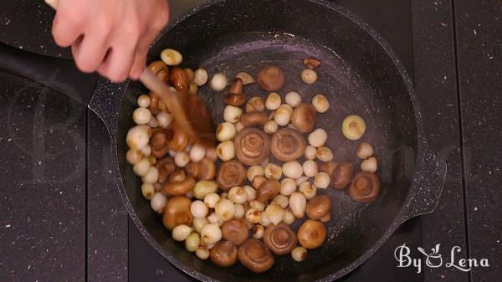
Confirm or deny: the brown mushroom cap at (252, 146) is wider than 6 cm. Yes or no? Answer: no
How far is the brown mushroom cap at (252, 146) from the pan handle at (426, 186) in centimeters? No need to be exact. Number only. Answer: 17
